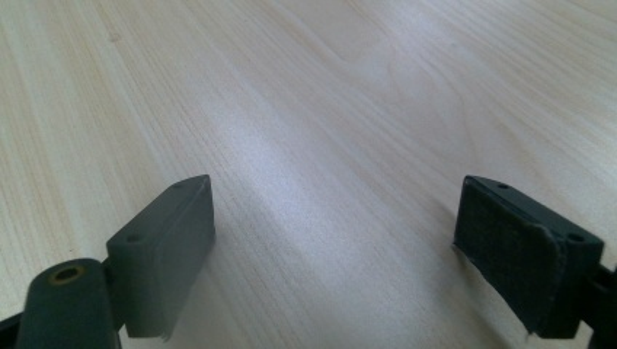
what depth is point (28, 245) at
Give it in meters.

The depth of point (28, 245) is 0.103 m.

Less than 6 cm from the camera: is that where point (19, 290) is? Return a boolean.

False

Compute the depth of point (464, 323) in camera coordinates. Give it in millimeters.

From the viewpoint of this photo, point (464, 323) is 91 mm away.

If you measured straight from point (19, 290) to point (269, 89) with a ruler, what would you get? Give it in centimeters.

The estimated distance from point (269, 89) to point (19, 290) is 10.9 cm.

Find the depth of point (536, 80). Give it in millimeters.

Measured from the camera, point (536, 80) is 138 mm away.

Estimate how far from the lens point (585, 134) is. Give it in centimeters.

Point (585, 134) sits 12.4 cm from the camera.

